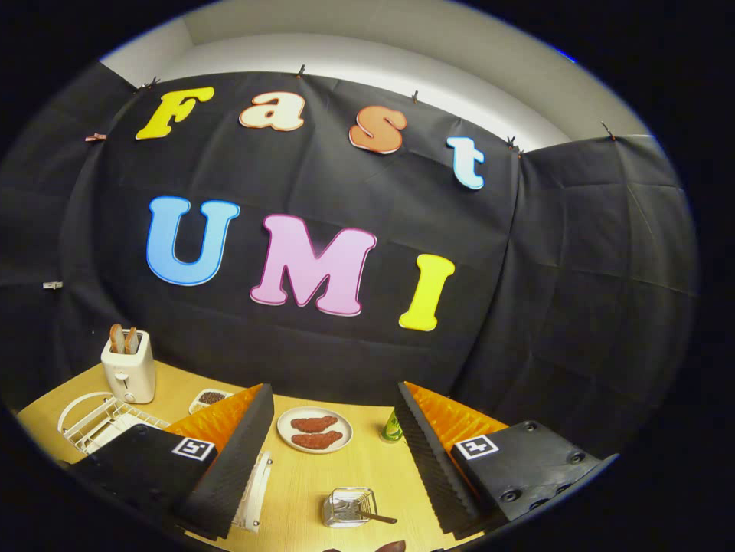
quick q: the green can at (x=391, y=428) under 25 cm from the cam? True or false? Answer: False.
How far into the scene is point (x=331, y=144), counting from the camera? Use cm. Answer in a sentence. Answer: I'd estimate 71.5 cm.
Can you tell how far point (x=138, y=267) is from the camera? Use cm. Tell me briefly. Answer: Depth: 57.4 cm.
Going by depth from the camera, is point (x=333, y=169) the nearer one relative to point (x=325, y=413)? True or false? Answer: False.
